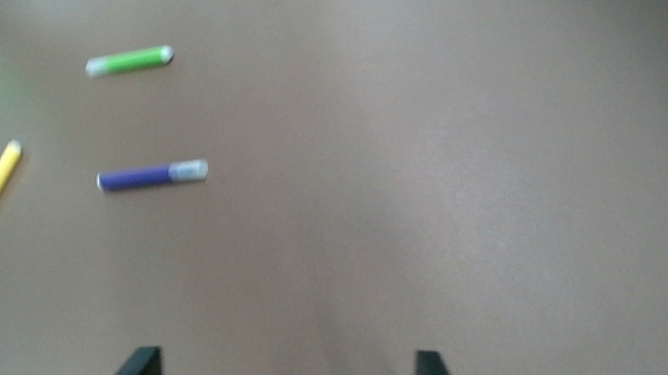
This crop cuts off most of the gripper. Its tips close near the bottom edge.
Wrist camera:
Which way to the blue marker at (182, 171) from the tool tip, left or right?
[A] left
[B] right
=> A
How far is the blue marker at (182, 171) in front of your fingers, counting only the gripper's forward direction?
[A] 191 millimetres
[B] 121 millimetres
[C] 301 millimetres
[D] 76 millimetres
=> C
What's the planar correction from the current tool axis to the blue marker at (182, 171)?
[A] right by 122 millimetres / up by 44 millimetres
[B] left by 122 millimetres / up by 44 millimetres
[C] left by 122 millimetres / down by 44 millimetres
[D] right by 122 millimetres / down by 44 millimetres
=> B
